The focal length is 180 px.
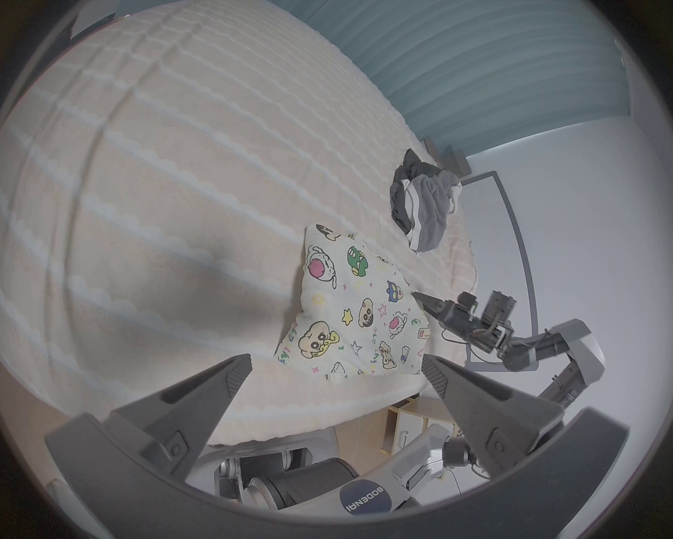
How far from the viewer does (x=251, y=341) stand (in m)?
0.18

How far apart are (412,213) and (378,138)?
303mm

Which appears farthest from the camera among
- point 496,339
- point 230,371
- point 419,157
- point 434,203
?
point 419,157

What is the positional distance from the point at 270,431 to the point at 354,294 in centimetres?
21.7

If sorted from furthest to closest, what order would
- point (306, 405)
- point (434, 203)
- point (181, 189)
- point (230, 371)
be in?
point (434, 203)
point (306, 405)
point (181, 189)
point (230, 371)

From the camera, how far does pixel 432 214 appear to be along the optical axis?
19.41 inches

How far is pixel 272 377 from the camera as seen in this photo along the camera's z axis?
19.2 centimetres

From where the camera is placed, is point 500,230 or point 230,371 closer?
point 230,371

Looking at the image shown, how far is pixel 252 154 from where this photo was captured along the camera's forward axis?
21.8 cm

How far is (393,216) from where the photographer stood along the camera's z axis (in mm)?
467

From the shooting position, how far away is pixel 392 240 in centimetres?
44.4

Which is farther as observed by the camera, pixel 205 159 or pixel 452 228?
pixel 452 228

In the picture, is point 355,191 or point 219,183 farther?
point 355,191

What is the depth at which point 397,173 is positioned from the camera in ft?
1.78

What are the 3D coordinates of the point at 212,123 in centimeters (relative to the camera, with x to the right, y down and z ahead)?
(-17.1, -20.3, 17.8)

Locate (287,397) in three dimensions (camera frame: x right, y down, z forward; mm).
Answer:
(-63, 164, 199)

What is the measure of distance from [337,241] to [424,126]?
1.67m

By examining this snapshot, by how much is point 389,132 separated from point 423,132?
3.393ft

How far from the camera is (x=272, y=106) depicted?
9.90 inches

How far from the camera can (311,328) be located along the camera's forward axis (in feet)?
0.62

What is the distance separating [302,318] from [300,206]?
16.7 centimetres

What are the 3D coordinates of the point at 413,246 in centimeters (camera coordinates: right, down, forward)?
(22.8, -6.9, 50.8)

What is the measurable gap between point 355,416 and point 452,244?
901 millimetres
